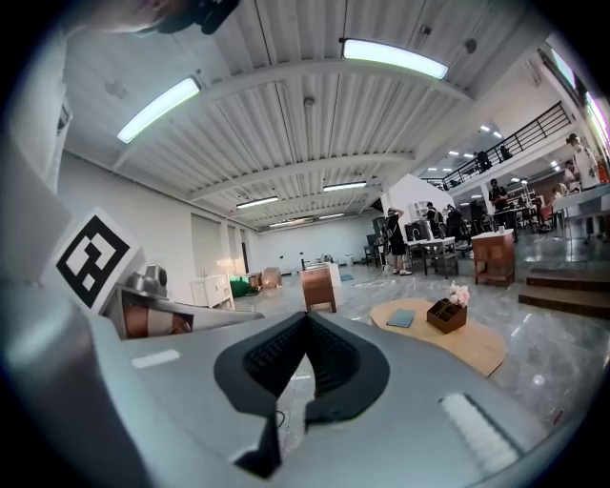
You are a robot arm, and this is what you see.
[request] between point (290, 293) and point (417, 125) which is further from camera
A. point (417, 125)
B. point (290, 293)
[reply] B
[request] Straight-line distance, point (392, 178) to point (417, 125)?
A. 3.42 meters
B. 6.06 meters
C. 1.93 meters
[reply] C
[request] Estimate the distance that separates point (398, 154) and point (180, 194).
A. 3.56 meters
B. 5.06 meters
[reply] B
[request] Along the viewing direction, how far away is point (433, 268)?
A. 2.81 meters
B. 1.69 meters
[reply] A
[request] Which one's further back, point (398, 154) or point (392, 178)?
A. point (398, 154)
B. point (392, 178)
[reply] B
[request] Let me know the depth of point (363, 293).
A. 0.74 meters
B. 1.43 meters
C. 2.77 meters
D. 0.38 meters
[reply] C
[request] Depth estimate for point (180, 194), please.
A. 1.39 meters
B. 2.62 meters
[reply] B
[request] How far from point (433, 268) is point (363, 293)?
A. 0.92 meters
B. 1.93 meters
[reply] B
